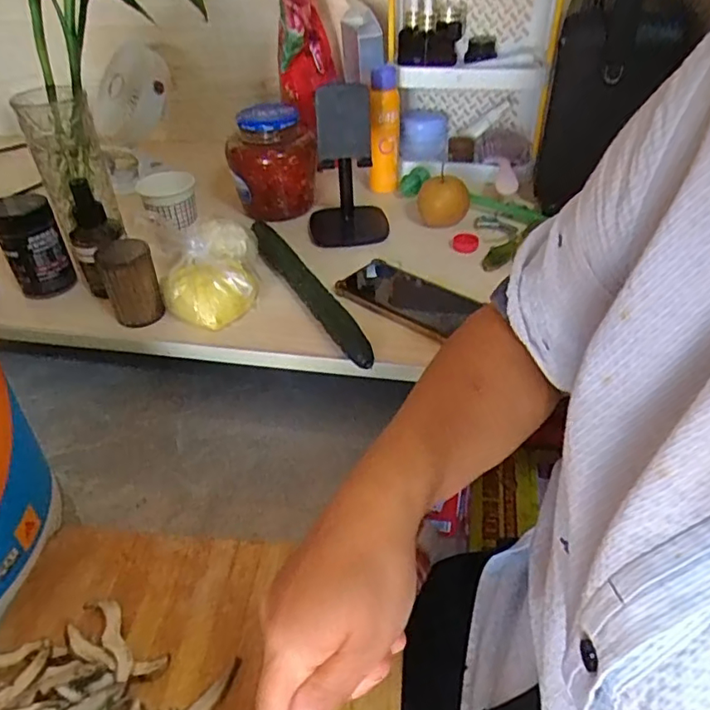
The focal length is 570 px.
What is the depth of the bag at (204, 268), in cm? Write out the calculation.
Edge pixels: (213, 219), (213, 331)
Actual size ~ 12.3 cm
Size in pixels = 331 - 219 = 112 px
Distance = focal length * actual size / size in pixels = 570 * 12.3 / 112 = 62.6 cm
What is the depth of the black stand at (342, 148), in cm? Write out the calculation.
Edge pixels: (349, 83), (348, 246)
Actual size ~ 20.5 cm
Size in pixels = sqrt((349 - 348)**2 + (246 - 83)**2) = 163 px
Distance = focal length * actual size / size in pixels = 570 * 20.5 / 163 = 71.7 cm
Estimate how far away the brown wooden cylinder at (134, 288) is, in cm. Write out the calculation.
Edge pixels: (118, 238), (148, 325)
Actual size ~ 9.8 cm
Size in pixels = sqrt((148 - 118)**2 + (325 - 238)**2) = 92 px
Distance = focal length * actual size / size in pixels = 570 * 9.8 / 92 = 60.7 cm
